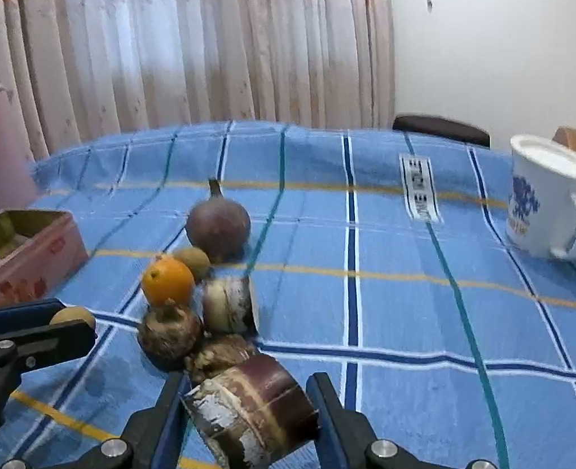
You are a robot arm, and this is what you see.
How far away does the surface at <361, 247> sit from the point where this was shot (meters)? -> 0.278 m.
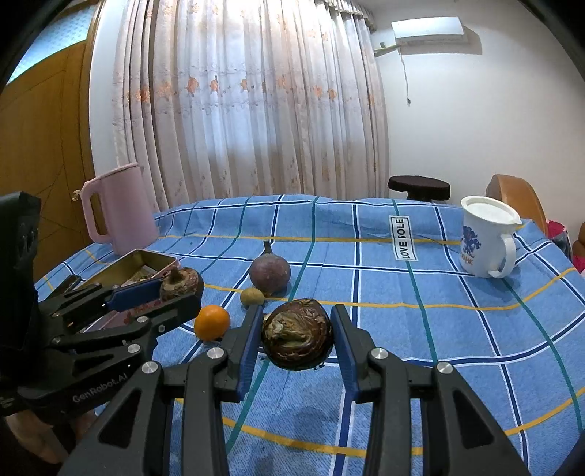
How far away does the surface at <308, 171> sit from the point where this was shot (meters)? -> 1.526 m.
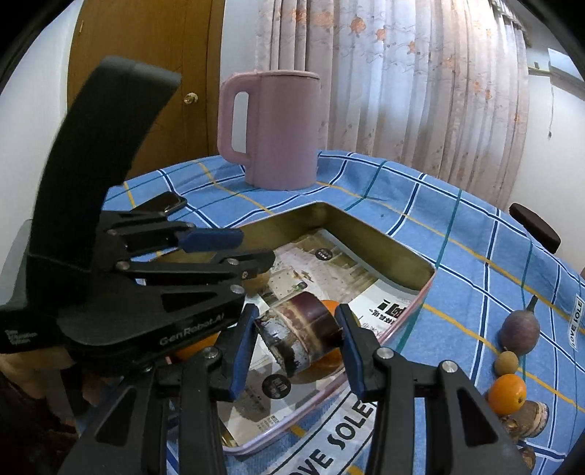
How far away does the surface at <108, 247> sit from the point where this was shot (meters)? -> 0.081 m.
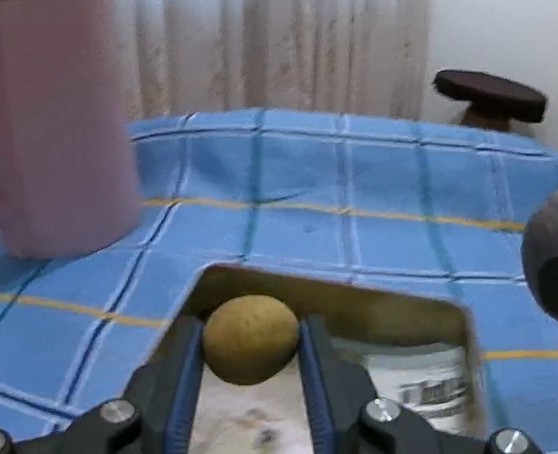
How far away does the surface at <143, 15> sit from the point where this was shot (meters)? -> 0.954 m.
